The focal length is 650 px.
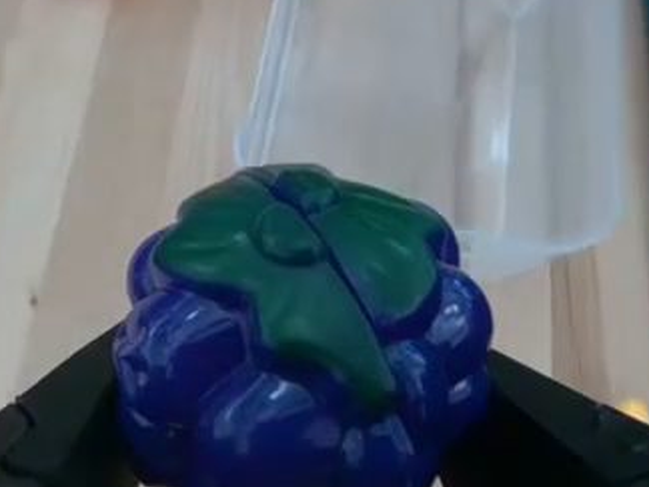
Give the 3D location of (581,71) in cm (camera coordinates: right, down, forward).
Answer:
(13.5, -9.2, 36.6)

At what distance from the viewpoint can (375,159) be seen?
1.087 ft

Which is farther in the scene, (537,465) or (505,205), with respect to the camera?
(505,205)

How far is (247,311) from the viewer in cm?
7.7

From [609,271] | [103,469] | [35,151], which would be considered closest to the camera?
[103,469]

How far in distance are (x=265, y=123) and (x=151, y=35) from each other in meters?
0.08

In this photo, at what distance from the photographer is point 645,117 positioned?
1.187ft

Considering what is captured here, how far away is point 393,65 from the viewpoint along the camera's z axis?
0.35 metres

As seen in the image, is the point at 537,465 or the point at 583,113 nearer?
the point at 537,465

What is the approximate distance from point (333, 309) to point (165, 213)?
0.795ft

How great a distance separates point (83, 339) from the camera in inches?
11.05

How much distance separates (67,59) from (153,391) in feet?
0.97

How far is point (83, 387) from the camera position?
77 mm

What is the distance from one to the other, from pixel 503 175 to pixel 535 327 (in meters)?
0.08

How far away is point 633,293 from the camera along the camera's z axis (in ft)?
1.08

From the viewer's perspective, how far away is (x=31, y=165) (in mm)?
302

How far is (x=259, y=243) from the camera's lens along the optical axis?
0.267ft

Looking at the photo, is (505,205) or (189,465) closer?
(189,465)

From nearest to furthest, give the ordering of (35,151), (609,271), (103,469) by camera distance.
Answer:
(103,469) < (35,151) < (609,271)

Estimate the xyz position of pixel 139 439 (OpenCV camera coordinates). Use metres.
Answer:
(-0.023, 0.024, 0.078)

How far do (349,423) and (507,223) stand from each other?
27.0 centimetres

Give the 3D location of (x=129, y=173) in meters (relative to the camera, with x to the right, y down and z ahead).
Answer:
(-0.096, -0.034, 0.309)

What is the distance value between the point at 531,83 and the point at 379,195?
0.29 metres
